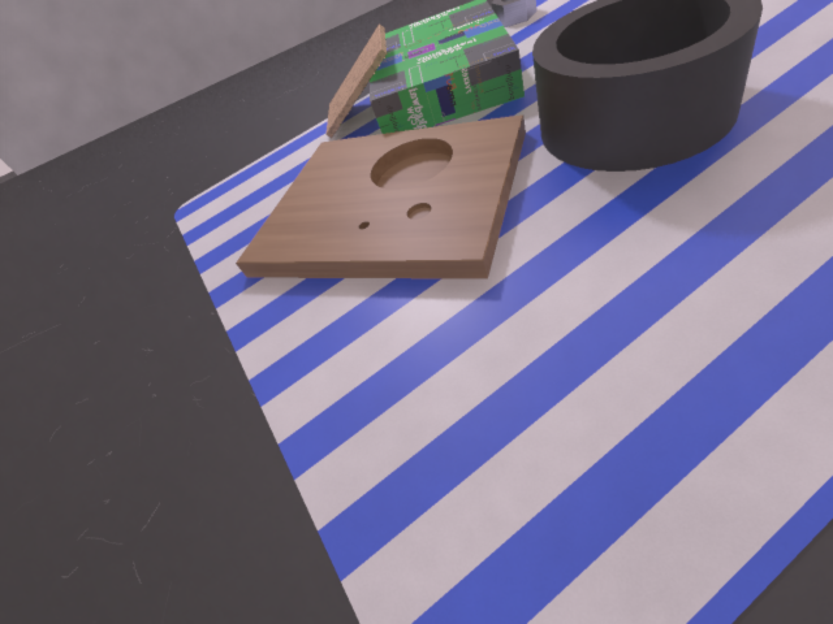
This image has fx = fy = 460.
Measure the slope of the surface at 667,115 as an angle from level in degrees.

90

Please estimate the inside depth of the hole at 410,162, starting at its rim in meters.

0.01

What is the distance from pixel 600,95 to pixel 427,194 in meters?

0.09

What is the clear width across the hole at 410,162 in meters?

0.05

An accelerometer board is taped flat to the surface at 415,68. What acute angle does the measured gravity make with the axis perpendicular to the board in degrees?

0

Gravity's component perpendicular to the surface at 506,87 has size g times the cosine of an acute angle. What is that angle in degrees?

90

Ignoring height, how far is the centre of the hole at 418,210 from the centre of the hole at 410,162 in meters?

0.05

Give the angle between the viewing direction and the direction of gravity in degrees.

44

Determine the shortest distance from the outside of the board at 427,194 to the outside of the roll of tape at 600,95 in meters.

0.01

